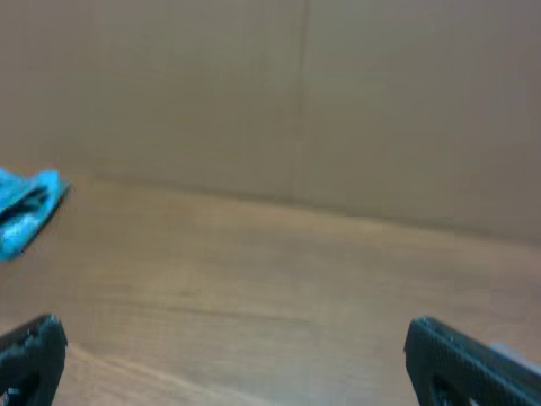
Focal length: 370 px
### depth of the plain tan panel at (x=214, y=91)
0.616 meters.

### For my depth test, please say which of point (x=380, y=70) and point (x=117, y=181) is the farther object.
Point (x=117, y=181).

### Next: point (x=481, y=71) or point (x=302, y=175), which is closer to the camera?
Point (x=481, y=71).

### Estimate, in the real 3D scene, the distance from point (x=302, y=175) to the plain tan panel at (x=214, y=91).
0.214 meters.

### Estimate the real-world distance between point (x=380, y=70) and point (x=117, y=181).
0.546 meters.

